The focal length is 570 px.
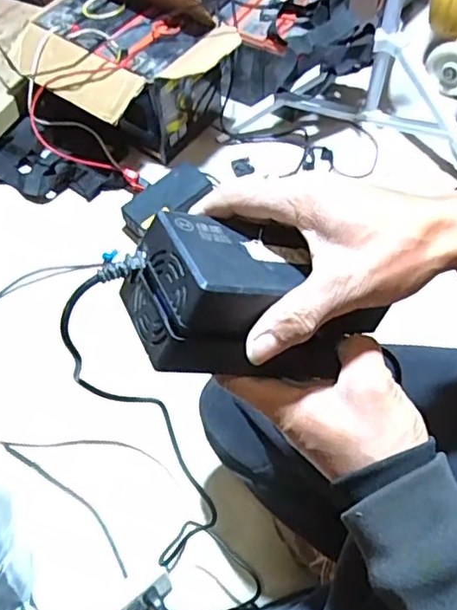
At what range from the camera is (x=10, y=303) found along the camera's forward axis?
100.3cm

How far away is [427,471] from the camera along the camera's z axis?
30.9 centimetres

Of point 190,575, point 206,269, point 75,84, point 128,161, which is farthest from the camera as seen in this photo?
point 128,161

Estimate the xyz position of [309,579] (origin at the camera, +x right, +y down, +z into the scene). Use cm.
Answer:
(10.8, 36.5, 77.2)

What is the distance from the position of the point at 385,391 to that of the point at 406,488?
52mm

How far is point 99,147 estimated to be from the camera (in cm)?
108.9

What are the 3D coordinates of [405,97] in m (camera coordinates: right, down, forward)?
(0.376, -0.441, 1.218)

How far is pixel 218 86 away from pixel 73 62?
1.048 ft

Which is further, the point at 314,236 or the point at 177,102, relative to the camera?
the point at 177,102

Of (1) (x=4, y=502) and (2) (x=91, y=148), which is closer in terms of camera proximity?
(1) (x=4, y=502)

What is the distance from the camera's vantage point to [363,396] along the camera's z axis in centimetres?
31.9

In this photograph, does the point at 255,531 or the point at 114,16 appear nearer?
the point at 255,531

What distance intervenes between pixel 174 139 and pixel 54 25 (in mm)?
298

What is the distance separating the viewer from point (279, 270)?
1.076 ft

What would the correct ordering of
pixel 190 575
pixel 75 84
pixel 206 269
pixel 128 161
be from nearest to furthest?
pixel 206 269 → pixel 190 575 → pixel 75 84 → pixel 128 161

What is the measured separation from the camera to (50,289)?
99.3 centimetres

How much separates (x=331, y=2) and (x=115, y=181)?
1.671 feet

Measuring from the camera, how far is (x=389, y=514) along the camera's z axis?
30.6 cm

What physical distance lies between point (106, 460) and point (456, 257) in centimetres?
66.4

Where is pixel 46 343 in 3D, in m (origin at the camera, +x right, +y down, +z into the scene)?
(-0.299, 0.063, 0.934)

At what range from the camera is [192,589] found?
0.760 metres

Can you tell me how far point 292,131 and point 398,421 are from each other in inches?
37.76

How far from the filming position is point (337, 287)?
11.92 inches
